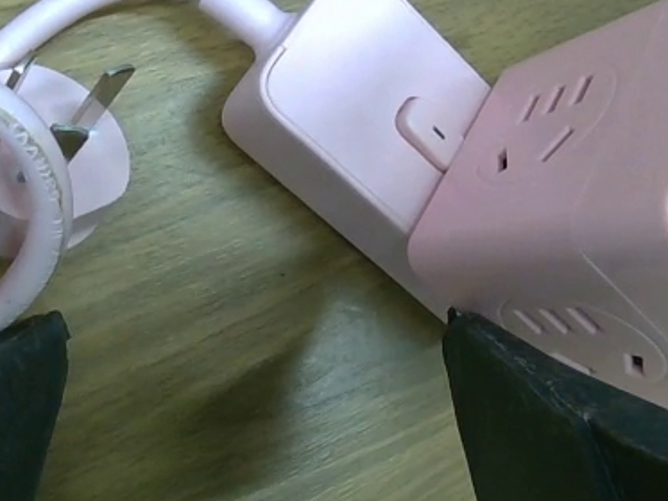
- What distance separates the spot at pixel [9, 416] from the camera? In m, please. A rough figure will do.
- Roughly 0.12 m.
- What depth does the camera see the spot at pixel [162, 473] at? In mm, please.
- Roughly 161 mm.
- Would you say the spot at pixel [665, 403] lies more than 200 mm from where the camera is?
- no
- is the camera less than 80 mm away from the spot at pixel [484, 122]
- no
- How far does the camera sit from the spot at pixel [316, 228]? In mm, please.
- 176 mm from the camera.
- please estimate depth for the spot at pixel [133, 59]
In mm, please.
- Close to 156 mm.
